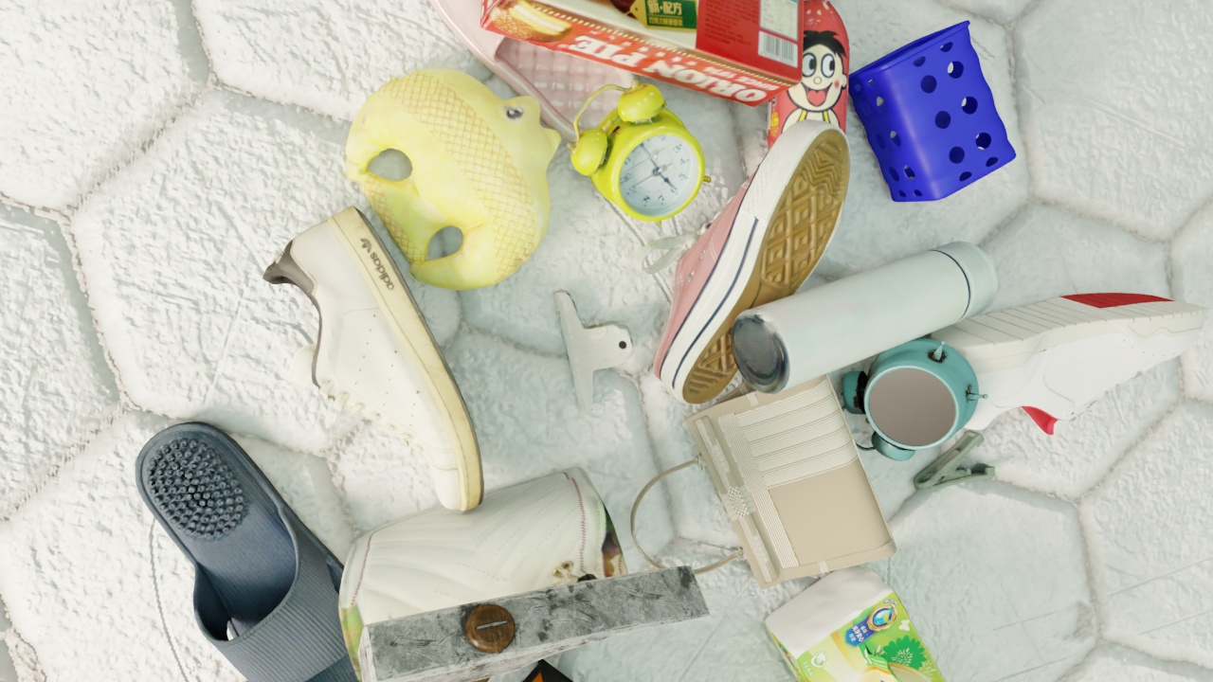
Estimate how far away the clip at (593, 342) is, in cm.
69.6
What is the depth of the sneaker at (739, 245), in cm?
68.0
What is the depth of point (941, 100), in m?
0.66
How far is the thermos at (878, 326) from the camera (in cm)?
68.4
